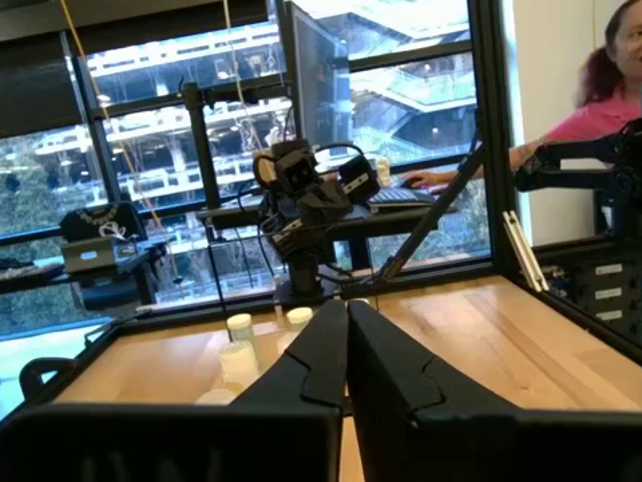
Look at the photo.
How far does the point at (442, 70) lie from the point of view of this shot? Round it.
about 292 centimeters
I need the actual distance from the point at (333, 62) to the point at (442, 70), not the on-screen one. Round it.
about 178 centimeters
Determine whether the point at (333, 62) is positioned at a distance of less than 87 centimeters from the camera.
nope
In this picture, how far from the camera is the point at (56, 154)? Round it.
about 287 centimeters
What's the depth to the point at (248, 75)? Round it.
about 288 centimeters
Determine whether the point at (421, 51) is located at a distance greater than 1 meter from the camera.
yep
